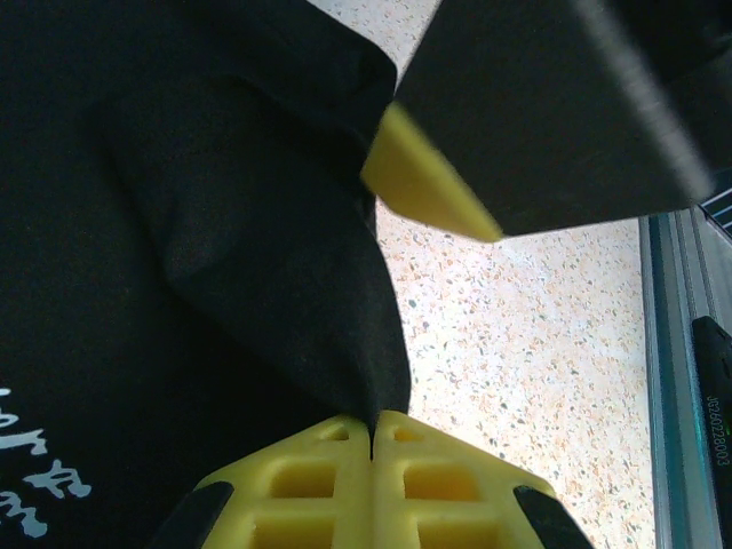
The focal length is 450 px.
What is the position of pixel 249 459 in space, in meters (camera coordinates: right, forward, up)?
(-0.018, 0.070, -0.029)

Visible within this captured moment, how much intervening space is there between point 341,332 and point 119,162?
0.293ft

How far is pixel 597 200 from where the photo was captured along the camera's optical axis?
77 mm

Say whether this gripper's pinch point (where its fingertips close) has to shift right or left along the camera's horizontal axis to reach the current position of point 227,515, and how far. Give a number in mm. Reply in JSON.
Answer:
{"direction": "left", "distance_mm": 19}

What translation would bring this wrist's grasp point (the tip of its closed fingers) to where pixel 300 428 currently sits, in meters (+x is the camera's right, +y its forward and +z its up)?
(-0.020, 0.034, -0.010)

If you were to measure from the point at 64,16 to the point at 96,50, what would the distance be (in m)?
0.016

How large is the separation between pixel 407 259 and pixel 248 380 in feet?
0.300

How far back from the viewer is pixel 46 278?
115mm

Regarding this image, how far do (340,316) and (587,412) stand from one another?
16.1cm

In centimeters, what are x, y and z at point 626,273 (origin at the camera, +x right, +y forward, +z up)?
(18.0, 30.6, 0.0)

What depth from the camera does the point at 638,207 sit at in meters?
0.075

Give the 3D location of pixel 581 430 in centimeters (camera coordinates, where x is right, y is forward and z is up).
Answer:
(9.9, 20.3, -7.2)

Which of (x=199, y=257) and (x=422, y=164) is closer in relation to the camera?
(x=422, y=164)

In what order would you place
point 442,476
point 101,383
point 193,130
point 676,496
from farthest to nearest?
point 676,496 > point 193,130 > point 101,383 > point 442,476

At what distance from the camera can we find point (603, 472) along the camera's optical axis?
0.647 ft

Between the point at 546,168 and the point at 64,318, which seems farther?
the point at 64,318

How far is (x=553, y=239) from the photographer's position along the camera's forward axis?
0.895 ft

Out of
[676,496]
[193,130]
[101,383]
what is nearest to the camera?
[101,383]

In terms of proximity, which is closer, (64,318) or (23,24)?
(64,318)

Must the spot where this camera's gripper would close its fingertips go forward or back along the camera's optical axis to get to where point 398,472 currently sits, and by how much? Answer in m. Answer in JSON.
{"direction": "back", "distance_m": 0.026}

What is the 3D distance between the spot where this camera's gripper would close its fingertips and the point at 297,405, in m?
0.041

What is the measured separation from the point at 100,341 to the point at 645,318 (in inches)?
12.17

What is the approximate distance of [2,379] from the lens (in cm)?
10.1

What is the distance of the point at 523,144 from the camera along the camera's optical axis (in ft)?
0.246

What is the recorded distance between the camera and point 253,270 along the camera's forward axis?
0.411 feet

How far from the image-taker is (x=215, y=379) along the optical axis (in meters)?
0.125
